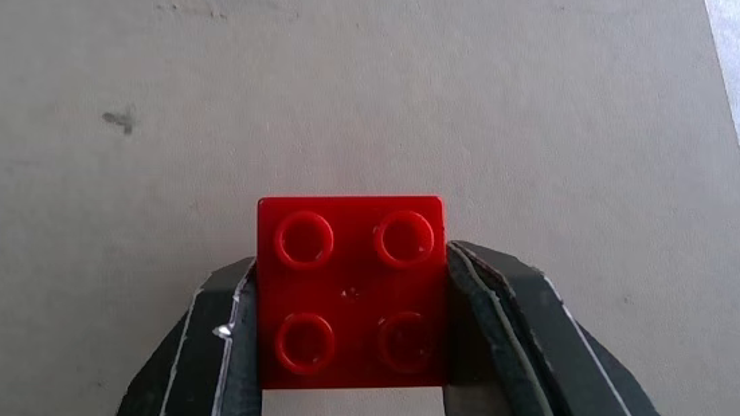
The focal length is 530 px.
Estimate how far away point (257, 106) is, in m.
0.139
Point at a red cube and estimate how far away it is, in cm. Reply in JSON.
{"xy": [349, 267], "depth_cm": 8.4}
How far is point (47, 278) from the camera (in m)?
0.124
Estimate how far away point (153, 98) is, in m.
0.138
